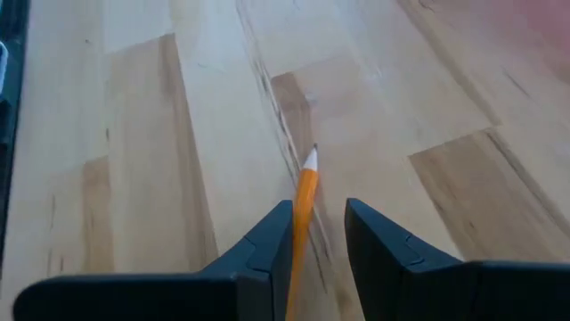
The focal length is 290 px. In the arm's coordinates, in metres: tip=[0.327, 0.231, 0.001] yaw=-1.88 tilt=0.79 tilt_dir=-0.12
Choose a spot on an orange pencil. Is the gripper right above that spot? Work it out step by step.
Orange pencil: pixel (305, 193)
Where the gripper would land: (320, 217)
Gap right in the picture ≈ -0.005 m
Gap up in the picture ≈ 0.009 m
Picture right, in the arm's axes = (cos(yaw), sin(yaw)) = (cos(-1.88), sin(-1.88)) = (-0.304, -0.953)
Picture up, in the arm's axes = (-sin(yaw), cos(yaw)) = (0.953, -0.304)
Move = gap right · picture right + gap up · picture up = -0.005 · (-0.304, -0.953) + 0.009 · (0.953, -0.304) = (0.010, 0.002) m
Goal = tip + move = (0.327, 0.231) + (0.010, 0.002) = (0.337, 0.233) m
Distance to move = √(0.010² + 0.002²) = 0.010 m
Lined up (within 0.02 m)? 0.010 < 0.02, so yes
